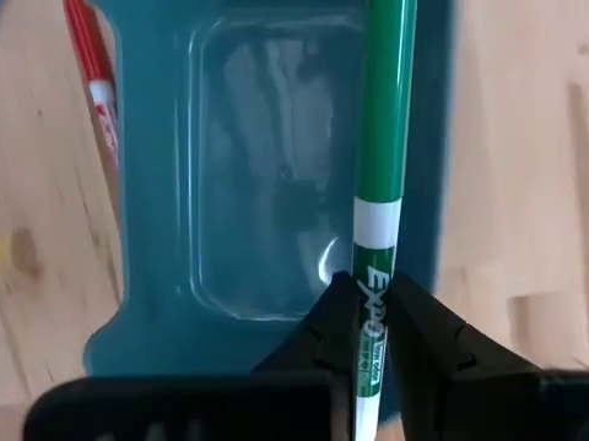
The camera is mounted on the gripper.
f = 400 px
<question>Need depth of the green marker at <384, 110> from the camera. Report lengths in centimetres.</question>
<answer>Somewhere near 8.0 cm.</answer>
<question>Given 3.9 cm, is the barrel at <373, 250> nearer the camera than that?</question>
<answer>no</answer>
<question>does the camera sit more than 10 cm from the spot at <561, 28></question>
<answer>yes</answer>
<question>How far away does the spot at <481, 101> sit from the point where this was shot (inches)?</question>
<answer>The depth is 8.1 in.</answer>
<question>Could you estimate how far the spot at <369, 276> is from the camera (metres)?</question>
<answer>Depth: 0.093 m.</answer>
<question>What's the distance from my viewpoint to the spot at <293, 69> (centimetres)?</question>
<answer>Roughly 21.9 cm.</answer>
